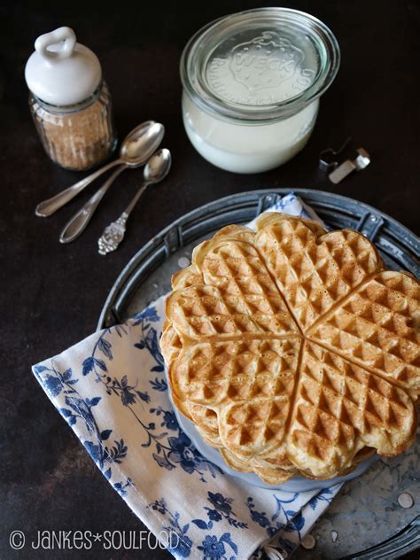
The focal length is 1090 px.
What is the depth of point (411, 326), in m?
0.672
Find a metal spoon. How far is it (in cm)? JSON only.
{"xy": [127, 159], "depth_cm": 83.0}
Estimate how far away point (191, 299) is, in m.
0.675
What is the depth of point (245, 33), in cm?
79.3
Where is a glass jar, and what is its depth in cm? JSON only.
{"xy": [255, 86], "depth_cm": 77.1}
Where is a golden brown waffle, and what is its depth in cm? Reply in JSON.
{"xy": [294, 349], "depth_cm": 66.6}
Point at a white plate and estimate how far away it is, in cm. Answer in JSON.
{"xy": [256, 480], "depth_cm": 69.7}
